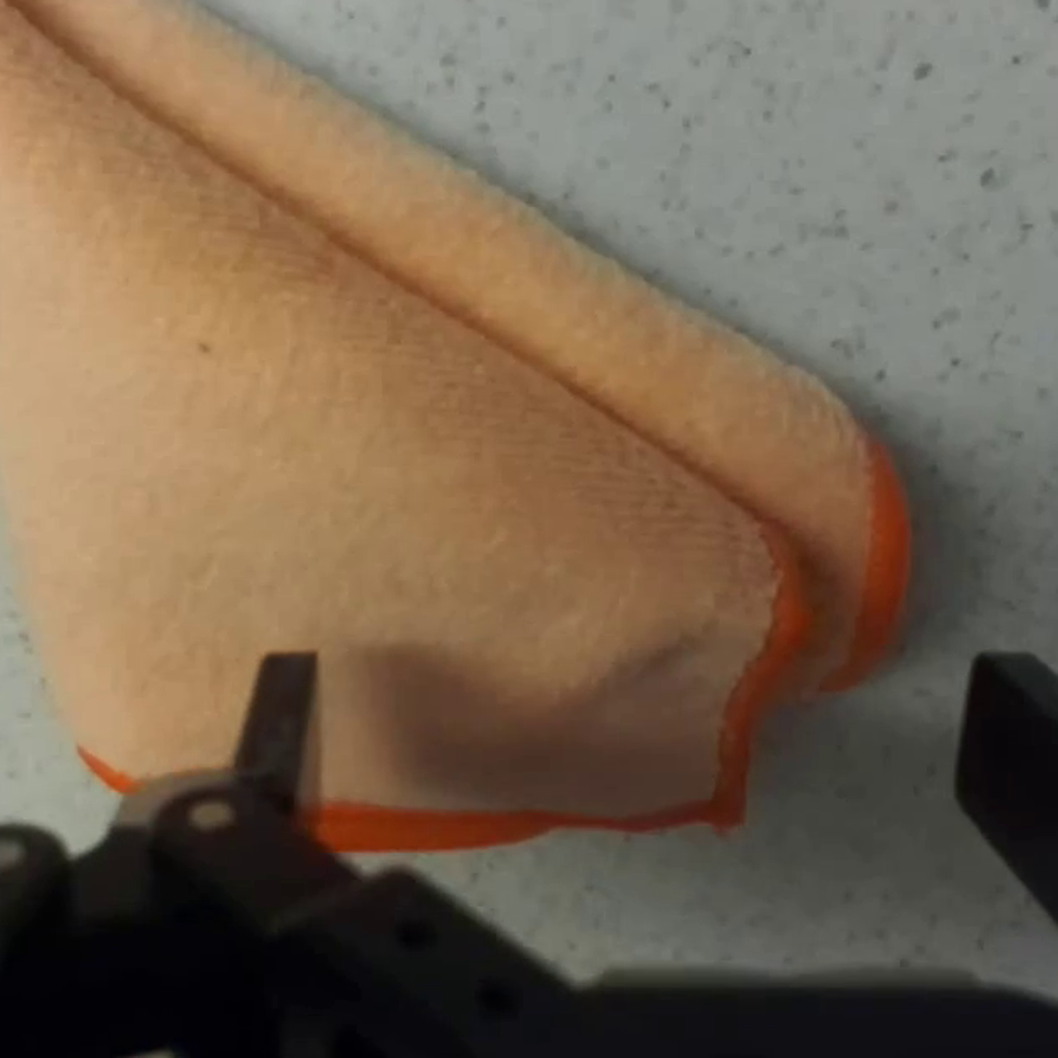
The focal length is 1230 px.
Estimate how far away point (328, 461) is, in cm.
17.1
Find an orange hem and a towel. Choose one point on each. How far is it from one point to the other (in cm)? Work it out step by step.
Orange hem: pixel (885, 582), depth: about 17.5 cm
Towel: pixel (377, 444), depth: about 16.9 cm
Offset across the image: about 7.4 cm
Depth offset = 17.5 - 16.9 = 0.6 cm
Straight-line distance = sqrt(offset across the image^2 + depth offset^2) = sqrt(7.4^2 + 0.6^2) = 7.4 cm
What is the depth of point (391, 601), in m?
0.177
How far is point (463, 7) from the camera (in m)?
0.181
